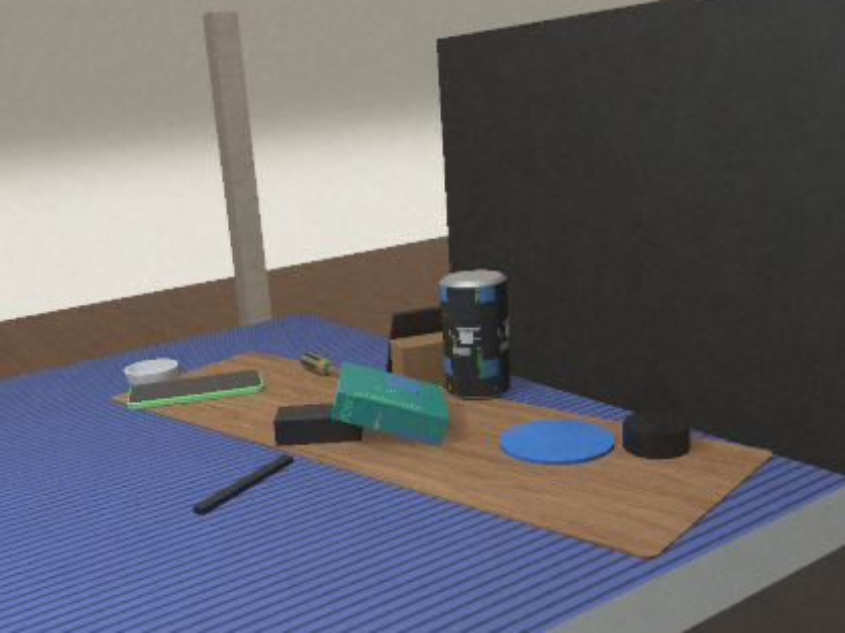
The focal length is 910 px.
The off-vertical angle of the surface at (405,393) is 71 deg.
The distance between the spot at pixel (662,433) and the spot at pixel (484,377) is 8.3 inches.
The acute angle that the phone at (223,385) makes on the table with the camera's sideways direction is 15 deg.
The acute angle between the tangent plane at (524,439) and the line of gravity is 90 deg.
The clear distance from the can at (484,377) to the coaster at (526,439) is 3.2 inches.
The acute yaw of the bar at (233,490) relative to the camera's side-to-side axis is 60 deg.
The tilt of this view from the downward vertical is 76 deg.
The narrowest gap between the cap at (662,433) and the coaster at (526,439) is 0.3 inches.
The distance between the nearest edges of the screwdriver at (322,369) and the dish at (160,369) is 6.0 inches.
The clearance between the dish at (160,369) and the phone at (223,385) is 0.6 inches.
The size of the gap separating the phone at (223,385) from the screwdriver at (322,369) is 2.0 inches.
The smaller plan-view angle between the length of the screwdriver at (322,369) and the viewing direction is 34 deg.
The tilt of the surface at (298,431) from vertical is 1 deg.
